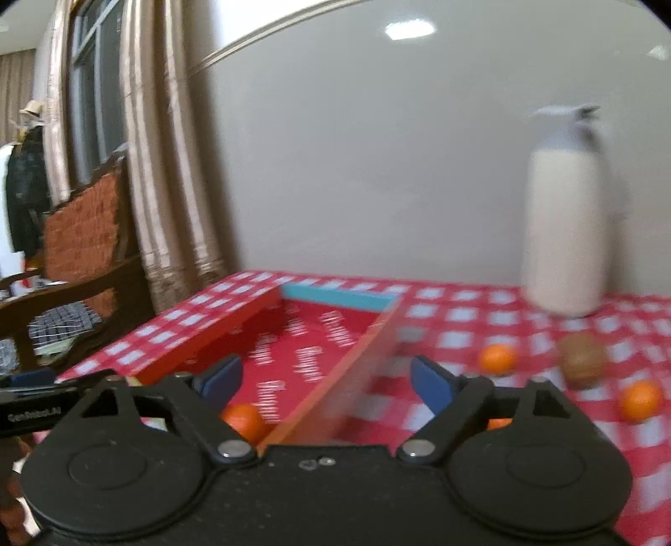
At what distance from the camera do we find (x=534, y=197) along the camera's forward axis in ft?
1.024

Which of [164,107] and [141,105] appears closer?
[141,105]

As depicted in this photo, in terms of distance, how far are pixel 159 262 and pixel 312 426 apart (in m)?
0.623

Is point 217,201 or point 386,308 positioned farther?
point 217,201

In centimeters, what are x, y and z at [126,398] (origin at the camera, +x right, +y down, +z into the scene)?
(-5.6, 3.2, 7.0)

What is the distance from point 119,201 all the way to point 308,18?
0.668 meters

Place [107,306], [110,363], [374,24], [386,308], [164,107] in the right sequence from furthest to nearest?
[107,306], [164,107], [374,24], [110,363], [386,308]

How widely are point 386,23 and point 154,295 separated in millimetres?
783

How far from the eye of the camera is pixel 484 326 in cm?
33.9

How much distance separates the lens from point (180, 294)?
26.69 inches

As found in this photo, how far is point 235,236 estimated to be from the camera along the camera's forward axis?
0.731 metres

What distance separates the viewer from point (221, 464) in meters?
0.052

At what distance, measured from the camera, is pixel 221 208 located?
0.722 meters

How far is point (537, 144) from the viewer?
0.954 ft

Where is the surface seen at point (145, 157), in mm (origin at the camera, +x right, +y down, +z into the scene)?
(-411, -286, 575)

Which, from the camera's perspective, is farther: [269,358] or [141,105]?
[141,105]

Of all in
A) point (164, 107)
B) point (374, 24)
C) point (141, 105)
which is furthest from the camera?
point (164, 107)

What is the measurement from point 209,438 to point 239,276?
59.8 centimetres

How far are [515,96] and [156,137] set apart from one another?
2.339 feet

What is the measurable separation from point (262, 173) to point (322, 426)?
55.4 centimetres

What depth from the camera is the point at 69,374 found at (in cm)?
32.3

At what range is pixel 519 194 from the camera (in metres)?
0.401

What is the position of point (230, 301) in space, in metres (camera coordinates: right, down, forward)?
(-0.167, 0.029, 0.522)
